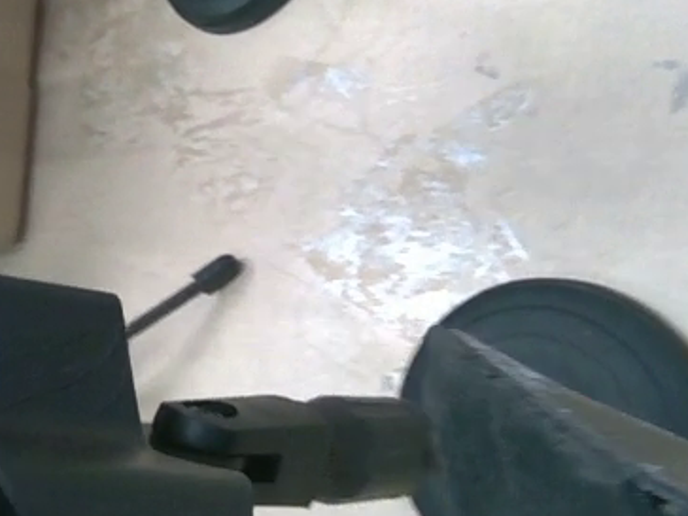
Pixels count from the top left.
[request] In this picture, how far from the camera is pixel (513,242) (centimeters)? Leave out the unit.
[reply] 32.1
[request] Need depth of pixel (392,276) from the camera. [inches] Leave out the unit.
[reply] 13.6
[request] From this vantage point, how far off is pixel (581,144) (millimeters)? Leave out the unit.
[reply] 312
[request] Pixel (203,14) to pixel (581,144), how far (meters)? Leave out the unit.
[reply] 0.202
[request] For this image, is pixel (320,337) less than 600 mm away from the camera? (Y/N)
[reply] Y.
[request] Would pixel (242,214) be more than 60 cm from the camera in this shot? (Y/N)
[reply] N.
